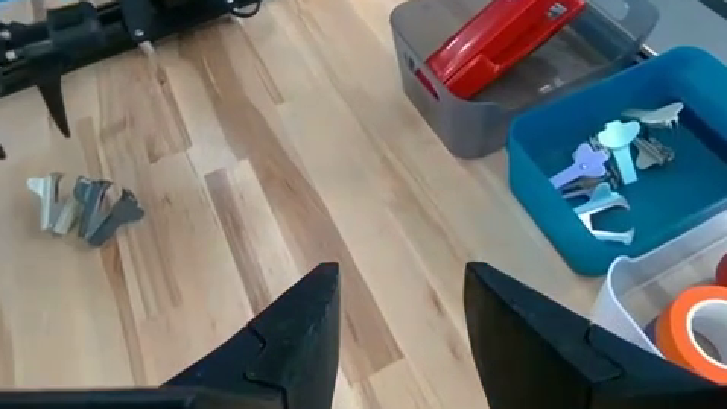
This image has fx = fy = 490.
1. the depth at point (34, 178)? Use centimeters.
43.8 cm
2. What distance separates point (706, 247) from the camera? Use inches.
14.6 in
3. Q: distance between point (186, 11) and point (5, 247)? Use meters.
0.313 m
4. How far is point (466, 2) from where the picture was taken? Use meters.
0.447 m
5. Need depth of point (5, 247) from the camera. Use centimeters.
43.8 cm
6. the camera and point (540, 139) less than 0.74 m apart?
yes
